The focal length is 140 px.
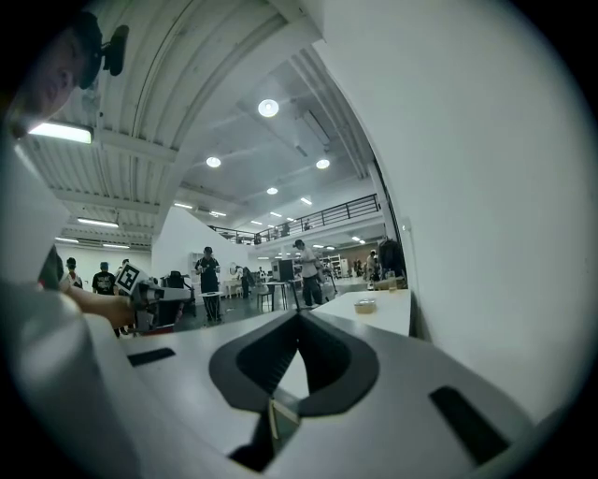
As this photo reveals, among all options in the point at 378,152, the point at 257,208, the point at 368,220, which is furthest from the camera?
the point at 257,208

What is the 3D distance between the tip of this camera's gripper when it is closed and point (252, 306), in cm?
456.2

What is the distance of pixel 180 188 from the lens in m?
5.900

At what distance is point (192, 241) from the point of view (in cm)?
462.8

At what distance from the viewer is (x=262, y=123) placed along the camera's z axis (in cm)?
367.1

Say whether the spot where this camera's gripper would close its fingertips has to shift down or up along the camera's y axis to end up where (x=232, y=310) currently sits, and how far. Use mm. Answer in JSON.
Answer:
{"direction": "down", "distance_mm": 1987}

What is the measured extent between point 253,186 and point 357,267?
6653mm

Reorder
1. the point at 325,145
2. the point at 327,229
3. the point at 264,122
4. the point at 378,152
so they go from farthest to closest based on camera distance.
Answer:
the point at 327,229 > the point at 325,145 > the point at 264,122 > the point at 378,152

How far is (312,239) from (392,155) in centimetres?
624.0

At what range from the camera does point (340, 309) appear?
86.5 centimetres

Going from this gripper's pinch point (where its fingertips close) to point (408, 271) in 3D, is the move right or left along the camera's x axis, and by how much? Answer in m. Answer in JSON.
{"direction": "right", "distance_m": 0.942}

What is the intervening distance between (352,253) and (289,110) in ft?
21.937

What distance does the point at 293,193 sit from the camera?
739.7 centimetres

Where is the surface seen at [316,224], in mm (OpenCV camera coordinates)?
(832, -807, 6994)

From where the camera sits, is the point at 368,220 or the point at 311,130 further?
the point at 368,220

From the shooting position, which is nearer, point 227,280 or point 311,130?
point 311,130

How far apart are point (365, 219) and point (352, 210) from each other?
0.789m

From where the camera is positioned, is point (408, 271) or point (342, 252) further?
point (342, 252)

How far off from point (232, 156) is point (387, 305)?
6.438 metres

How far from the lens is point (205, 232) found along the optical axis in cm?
513.6

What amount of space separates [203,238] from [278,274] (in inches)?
161.70

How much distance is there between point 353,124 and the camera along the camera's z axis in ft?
10.275

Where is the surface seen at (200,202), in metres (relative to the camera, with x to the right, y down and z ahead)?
(-6.075, -2.298, 7.399)

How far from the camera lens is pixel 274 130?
3.957 metres

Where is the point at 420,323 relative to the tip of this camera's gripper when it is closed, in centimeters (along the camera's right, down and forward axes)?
(79.6, 49.3, 56.5)

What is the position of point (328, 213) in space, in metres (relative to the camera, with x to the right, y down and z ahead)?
(1.399, -1.284, 6.701)

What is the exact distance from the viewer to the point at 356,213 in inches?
234.37
